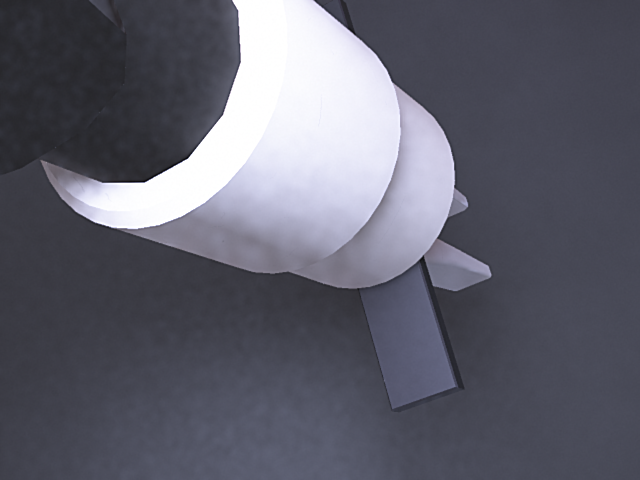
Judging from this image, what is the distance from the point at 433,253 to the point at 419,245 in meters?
0.03

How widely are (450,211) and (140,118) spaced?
20.3cm

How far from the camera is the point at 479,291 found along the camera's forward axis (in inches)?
19.55

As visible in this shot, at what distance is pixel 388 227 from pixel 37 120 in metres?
0.12

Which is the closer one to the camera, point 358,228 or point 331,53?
point 331,53

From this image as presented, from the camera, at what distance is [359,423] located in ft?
1.57

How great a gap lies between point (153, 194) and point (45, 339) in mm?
317

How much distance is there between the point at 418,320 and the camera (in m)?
0.28

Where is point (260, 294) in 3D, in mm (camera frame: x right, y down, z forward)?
(-30, 28, 495)

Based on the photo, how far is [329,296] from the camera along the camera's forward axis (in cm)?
49.5

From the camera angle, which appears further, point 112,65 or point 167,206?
point 167,206

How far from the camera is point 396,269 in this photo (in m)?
0.27

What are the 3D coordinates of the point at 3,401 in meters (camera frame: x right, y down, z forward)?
(-0.157, 0.080, 0.480)

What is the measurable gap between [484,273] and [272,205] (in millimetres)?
158

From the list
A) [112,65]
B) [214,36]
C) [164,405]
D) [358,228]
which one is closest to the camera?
[112,65]

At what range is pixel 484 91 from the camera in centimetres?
52.4

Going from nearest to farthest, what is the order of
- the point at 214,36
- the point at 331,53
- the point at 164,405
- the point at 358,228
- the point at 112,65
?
the point at 112,65 → the point at 214,36 → the point at 331,53 → the point at 358,228 → the point at 164,405

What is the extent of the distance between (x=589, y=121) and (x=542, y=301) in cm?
10.3

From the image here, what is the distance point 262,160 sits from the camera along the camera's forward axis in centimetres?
19.3

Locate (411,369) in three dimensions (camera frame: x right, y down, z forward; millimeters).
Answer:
(26, 37, 274)

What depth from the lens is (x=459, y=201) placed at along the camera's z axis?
0.36m

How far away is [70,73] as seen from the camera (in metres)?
0.14
